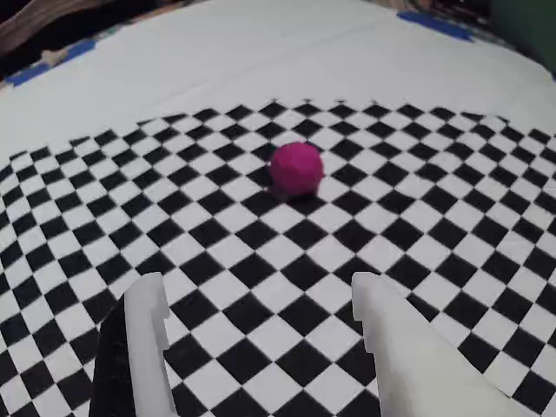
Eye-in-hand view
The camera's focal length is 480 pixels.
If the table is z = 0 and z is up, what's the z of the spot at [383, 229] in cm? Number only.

0.0

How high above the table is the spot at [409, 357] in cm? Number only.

12.3

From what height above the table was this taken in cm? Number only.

19.8

